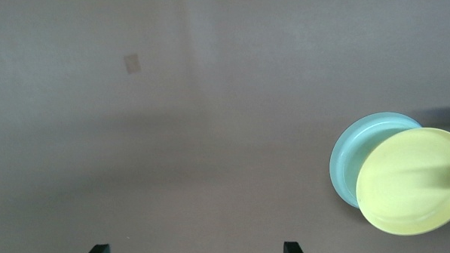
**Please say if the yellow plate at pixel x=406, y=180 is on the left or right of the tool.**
Right.

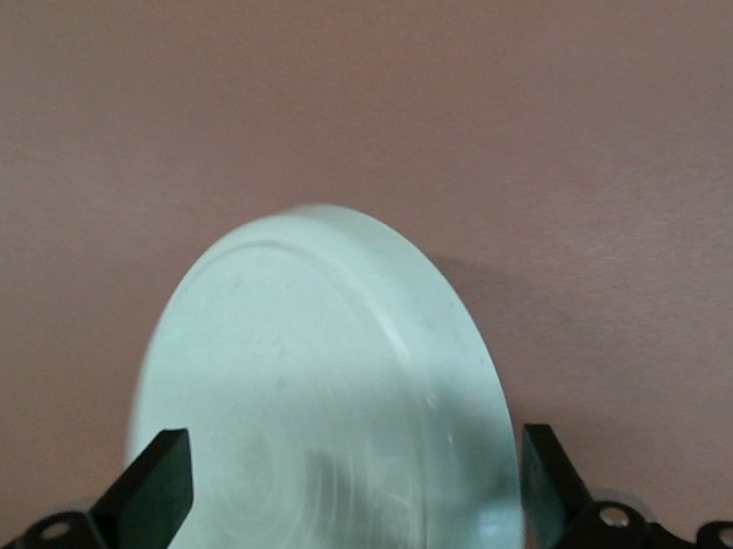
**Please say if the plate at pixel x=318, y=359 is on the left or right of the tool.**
Left.

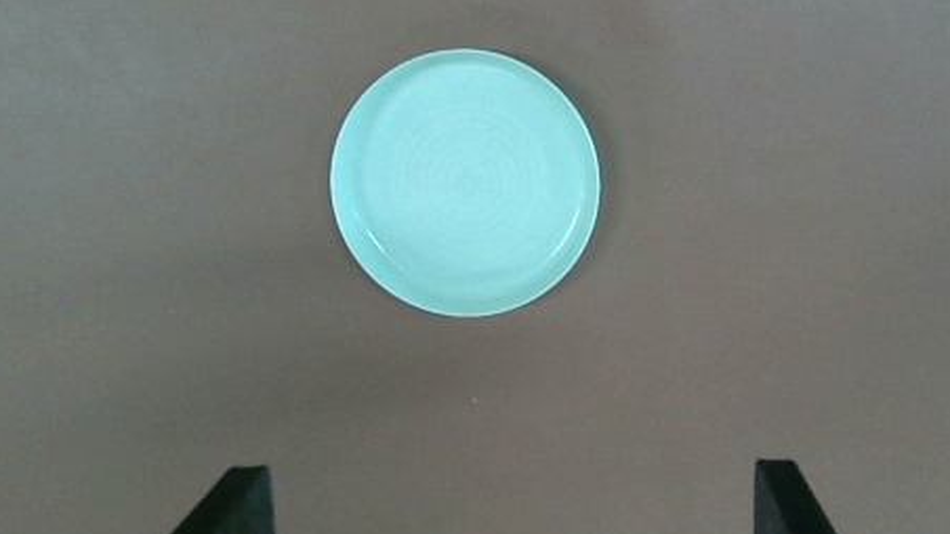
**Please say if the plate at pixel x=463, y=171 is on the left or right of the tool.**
Left.

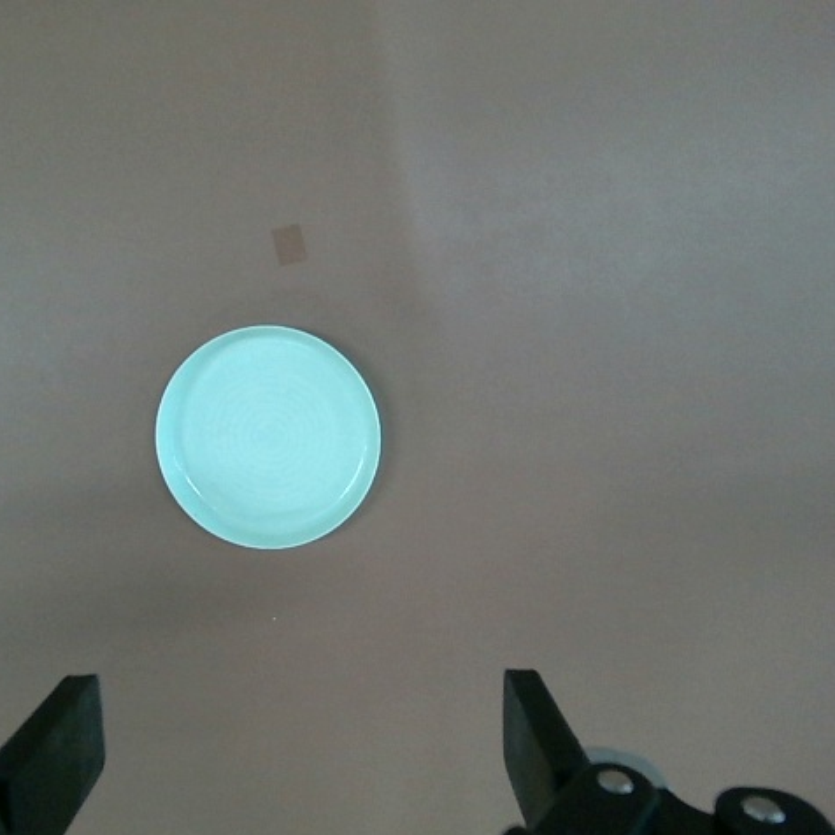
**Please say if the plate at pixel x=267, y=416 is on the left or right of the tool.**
Left.

